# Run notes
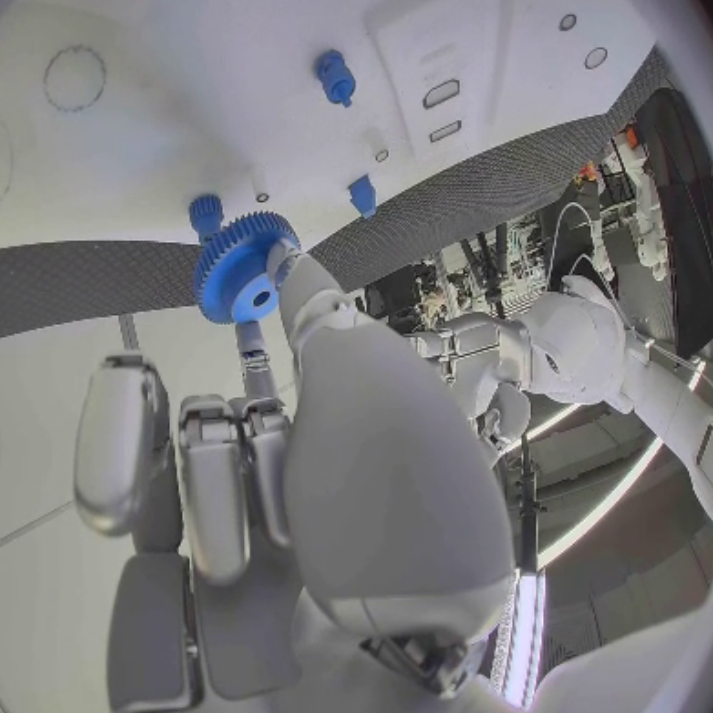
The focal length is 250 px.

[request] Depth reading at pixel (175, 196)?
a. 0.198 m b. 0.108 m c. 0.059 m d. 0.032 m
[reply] b
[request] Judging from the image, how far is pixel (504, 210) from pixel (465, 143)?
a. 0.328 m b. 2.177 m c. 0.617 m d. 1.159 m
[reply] a
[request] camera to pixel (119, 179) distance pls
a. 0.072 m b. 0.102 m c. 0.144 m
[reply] a
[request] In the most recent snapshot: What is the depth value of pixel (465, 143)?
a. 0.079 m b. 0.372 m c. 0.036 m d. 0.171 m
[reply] d
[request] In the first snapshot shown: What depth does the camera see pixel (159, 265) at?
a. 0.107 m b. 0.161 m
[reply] b
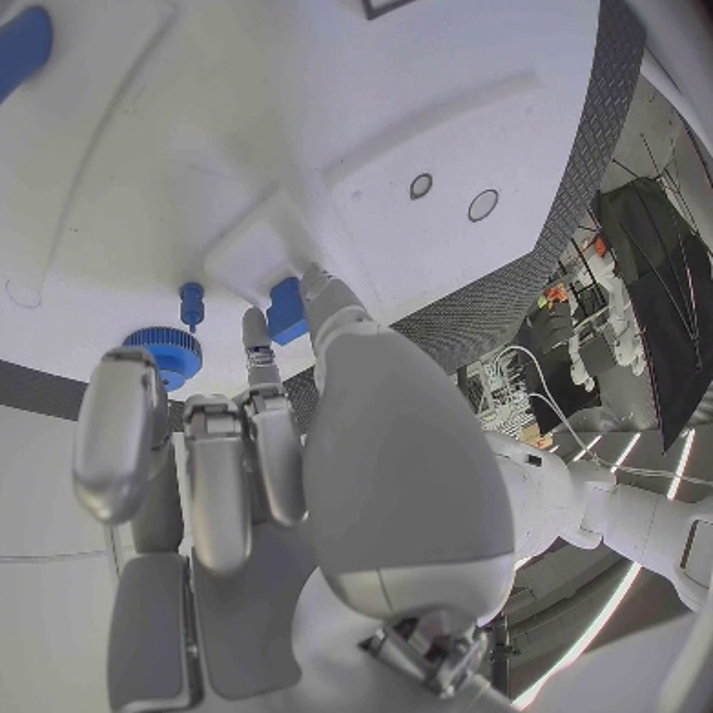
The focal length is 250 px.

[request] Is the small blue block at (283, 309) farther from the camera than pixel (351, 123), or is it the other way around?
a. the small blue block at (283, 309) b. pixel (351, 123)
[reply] a
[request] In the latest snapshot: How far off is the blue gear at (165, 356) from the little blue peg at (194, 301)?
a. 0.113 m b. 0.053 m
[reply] b
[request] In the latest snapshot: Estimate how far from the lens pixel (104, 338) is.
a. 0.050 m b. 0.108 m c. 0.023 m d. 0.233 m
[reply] b
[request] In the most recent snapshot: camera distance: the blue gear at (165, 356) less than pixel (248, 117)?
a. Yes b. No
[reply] b
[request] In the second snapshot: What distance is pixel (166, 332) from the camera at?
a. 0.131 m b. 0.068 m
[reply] a
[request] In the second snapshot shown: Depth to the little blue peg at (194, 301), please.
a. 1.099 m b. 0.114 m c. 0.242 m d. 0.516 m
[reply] b
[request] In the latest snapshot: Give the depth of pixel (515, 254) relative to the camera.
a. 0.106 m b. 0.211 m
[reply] b
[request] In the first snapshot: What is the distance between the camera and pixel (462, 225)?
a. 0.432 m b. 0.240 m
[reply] a
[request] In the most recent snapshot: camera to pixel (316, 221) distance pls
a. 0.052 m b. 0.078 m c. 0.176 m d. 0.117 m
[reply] d
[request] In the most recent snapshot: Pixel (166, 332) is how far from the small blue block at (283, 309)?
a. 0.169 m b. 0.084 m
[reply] b
